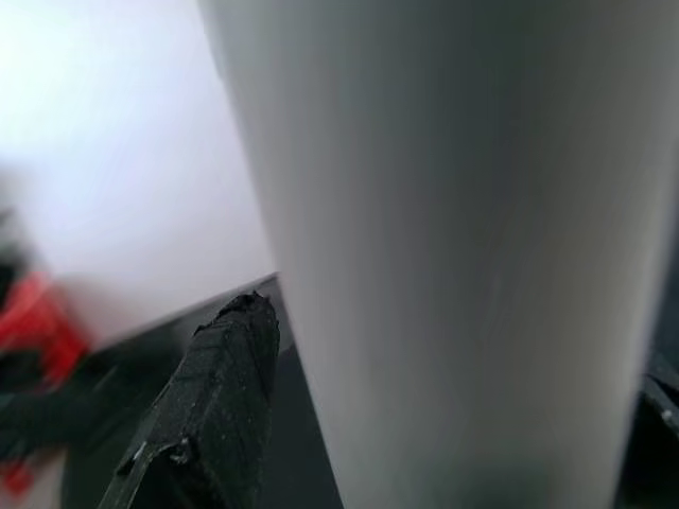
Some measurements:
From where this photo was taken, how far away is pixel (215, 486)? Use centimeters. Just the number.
6.0
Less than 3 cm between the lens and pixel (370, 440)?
No.
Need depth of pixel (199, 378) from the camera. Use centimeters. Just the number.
6.6
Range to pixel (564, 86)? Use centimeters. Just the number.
4.7
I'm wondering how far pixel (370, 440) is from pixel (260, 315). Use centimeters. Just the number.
3.2
